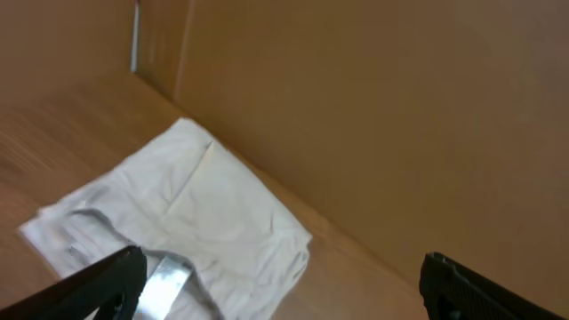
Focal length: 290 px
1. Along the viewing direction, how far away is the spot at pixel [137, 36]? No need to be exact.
52 centimeters
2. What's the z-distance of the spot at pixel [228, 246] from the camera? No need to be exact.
38 centimeters
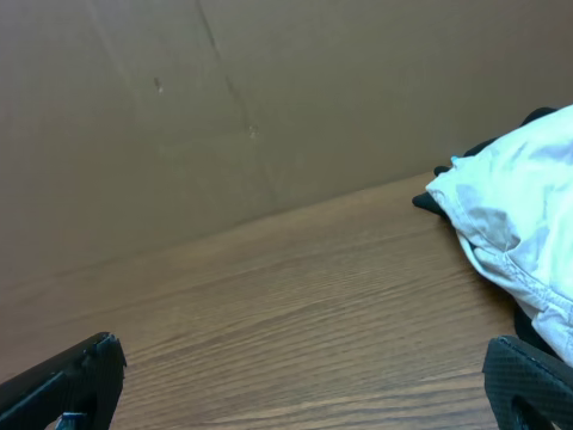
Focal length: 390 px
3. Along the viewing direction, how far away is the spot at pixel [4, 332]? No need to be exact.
60 centimeters
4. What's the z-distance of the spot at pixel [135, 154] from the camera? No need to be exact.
62 centimeters
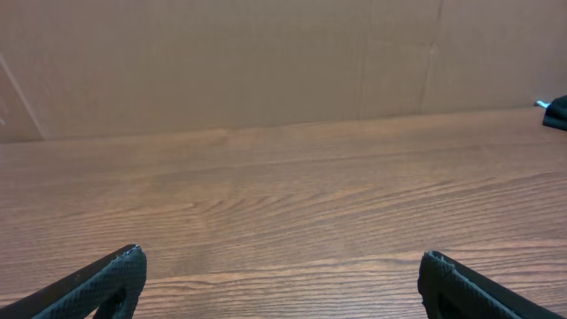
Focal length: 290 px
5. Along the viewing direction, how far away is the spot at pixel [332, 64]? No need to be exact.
57 centimeters
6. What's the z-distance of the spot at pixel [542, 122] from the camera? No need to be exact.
59 centimeters
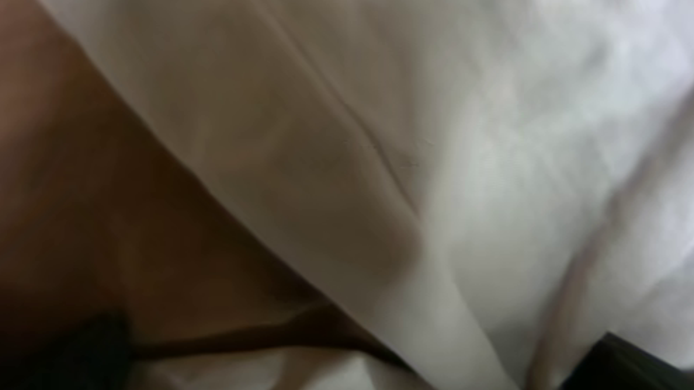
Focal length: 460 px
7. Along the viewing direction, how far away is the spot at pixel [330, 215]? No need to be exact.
9 centimeters
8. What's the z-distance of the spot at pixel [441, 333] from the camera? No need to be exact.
9 centimeters
